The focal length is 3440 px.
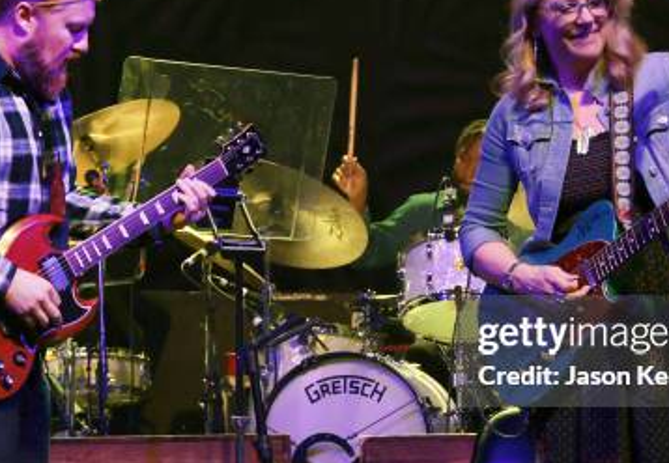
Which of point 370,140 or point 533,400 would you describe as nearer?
point 533,400

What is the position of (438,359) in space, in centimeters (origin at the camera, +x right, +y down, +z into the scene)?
(47, 59, 1573)

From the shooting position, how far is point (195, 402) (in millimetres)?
16476

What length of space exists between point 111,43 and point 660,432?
9.70 m

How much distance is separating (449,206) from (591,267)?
781cm

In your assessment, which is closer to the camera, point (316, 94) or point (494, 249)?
point (494, 249)

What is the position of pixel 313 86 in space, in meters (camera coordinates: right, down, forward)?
(-0.09, -0.61, 14.39)

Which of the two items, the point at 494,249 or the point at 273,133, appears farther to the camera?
the point at 273,133

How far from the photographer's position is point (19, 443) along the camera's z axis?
8.47 metres

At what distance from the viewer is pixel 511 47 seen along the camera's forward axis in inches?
343

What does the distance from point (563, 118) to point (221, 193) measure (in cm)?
178

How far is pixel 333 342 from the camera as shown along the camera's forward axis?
14635mm

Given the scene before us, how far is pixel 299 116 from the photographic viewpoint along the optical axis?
14484 millimetres

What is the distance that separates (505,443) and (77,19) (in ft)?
5.20

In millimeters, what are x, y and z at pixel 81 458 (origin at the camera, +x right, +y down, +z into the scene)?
(-791, 709, 10757)

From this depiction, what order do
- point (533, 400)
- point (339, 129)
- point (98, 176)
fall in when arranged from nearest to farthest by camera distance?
1. point (533, 400)
2. point (98, 176)
3. point (339, 129)

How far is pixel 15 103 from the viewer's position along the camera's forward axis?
8.67 m

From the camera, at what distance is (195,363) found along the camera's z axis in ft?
53.9

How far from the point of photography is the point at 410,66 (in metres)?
17.1

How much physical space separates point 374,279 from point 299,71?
111cm

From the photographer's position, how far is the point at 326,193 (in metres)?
14.8

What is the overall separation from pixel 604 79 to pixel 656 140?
0.99 ft

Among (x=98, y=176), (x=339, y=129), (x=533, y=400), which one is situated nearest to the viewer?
(x=533, y=400)
